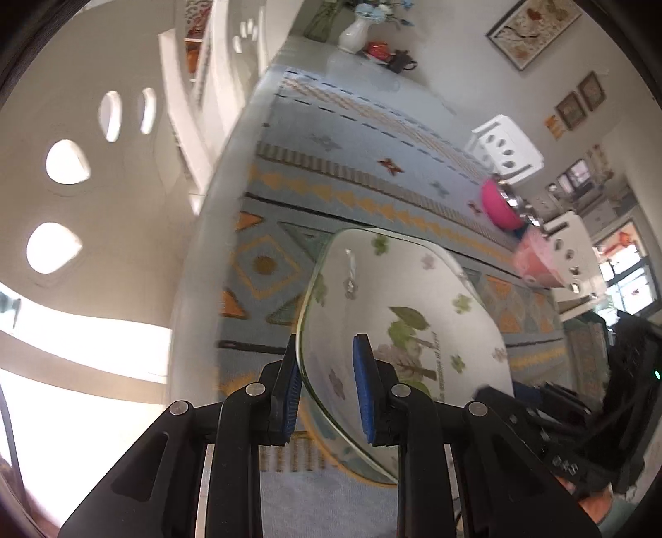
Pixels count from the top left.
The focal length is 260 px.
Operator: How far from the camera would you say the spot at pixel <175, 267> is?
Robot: Approximately 29.1 centimeters
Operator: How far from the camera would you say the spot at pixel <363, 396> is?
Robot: Approximately 8.4 centimeters
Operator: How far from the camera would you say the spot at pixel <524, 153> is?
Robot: Approximately 67.9 centimeters
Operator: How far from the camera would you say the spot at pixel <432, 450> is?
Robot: Approximately 5.1 centimeters
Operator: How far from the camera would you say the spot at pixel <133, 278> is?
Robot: Approximately 20.7 centimeters
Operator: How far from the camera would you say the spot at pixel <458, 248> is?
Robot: Approximately 31.8 centimeters
